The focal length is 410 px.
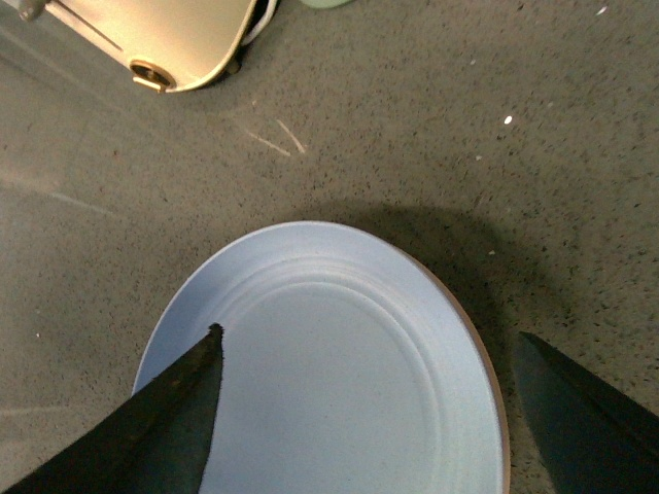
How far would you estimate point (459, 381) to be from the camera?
0.617 feet

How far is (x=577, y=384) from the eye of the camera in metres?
0.079

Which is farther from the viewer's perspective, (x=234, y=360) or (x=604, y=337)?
(x=234, y=360)

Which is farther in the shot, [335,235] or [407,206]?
[407,206]

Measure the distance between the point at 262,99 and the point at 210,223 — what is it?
116 mm

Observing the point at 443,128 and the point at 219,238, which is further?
the point at 219,238

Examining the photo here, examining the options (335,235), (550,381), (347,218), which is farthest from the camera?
(347,218)

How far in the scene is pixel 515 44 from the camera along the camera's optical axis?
0.812ft

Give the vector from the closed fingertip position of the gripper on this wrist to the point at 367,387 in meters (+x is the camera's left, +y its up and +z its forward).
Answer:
(-0.012, -0.050, 0.119)

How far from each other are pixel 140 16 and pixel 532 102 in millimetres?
282

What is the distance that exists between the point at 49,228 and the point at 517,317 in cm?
51.0

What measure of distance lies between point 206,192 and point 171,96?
14.1 cm

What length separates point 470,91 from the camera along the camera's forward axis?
25.4 centimetres

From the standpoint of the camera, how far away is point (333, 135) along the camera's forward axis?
11.79 inches

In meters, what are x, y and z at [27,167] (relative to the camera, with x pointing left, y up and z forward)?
(0.415, 0.116, 0.557)

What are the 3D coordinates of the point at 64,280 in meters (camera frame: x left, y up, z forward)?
(0.285, -0.031, 0.436)

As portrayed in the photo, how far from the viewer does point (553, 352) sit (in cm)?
9.0

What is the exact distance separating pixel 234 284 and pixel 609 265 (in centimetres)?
20.8

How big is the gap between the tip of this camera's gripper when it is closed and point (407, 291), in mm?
115

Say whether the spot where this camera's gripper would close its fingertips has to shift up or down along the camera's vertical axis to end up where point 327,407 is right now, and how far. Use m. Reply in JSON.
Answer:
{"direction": "down", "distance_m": 0.064}

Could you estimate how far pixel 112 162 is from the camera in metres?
0.446

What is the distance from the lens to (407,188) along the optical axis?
0.258m

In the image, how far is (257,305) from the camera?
0.264 m

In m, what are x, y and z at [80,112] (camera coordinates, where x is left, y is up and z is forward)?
(0.315, 0.176, 0.513)

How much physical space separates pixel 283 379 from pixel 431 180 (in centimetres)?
15.0

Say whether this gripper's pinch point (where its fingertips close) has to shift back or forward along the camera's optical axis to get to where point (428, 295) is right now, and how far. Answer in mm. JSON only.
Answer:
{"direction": "forward", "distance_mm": 96}

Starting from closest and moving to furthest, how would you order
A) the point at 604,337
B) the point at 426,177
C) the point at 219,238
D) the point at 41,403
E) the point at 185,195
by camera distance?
the point at 604,337 < the point at 426,177 < the point at 219,238 < the point at 185,195 < the point at 41,403
